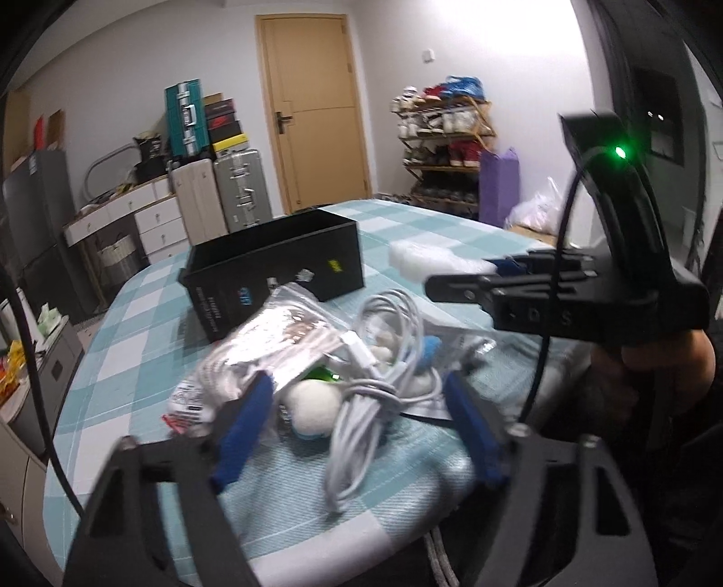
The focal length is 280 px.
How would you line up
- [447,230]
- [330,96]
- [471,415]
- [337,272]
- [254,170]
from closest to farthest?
[471,415]
[337,272]
[447,230]
[254,170]
[330,96]

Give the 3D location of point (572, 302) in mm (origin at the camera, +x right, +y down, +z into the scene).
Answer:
(87, 1, 90)

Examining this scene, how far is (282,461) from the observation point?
0.135 m

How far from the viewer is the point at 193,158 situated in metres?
1.479

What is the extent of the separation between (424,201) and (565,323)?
197.7 cm

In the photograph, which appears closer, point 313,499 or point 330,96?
point 313,499

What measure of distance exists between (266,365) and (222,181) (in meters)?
1.904

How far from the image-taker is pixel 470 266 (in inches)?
7.37

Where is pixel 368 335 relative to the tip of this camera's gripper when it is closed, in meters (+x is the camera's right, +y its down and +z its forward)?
(0.005, -0.014, 0.032)

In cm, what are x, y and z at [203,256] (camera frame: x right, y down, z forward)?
(-19.5, -5.5, 30.3)

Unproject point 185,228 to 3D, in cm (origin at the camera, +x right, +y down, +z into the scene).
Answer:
(-122.6, -50.1, 161.9)

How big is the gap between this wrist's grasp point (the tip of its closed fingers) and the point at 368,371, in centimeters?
0.4

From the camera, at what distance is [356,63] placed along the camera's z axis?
1.989 meters

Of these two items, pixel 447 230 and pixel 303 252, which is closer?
pixel 303 252

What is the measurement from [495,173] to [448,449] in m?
1.469

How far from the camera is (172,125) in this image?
1278 mm

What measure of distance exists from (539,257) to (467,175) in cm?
168.3

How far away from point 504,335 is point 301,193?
99.29 inches

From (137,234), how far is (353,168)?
2.044m

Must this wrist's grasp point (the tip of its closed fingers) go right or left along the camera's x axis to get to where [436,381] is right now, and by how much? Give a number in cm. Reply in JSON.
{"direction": "right", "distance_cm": 4.7}

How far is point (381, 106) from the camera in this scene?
2.112 m

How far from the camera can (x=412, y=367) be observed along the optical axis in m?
0.143

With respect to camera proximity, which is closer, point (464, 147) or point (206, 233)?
point (464, 147)

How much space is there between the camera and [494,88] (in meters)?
1.141

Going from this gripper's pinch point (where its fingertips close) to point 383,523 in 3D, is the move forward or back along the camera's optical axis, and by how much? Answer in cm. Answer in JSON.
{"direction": "back", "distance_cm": 3.2}

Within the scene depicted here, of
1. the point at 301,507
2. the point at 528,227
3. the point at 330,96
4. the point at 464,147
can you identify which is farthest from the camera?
the point at 330,96

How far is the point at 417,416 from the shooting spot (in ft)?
0.502
